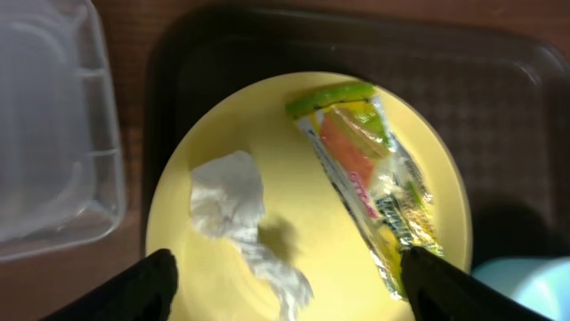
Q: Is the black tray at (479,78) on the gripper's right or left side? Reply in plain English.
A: Compared with the jaws, the black tray at (479,78) is off to the right.
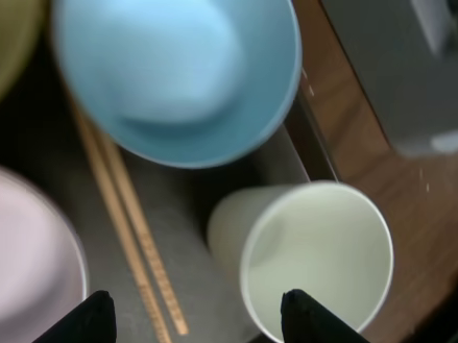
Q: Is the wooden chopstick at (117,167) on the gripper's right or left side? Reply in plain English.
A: Compared with the jaws, the wooden chopstick at (117,167) is off to the left.
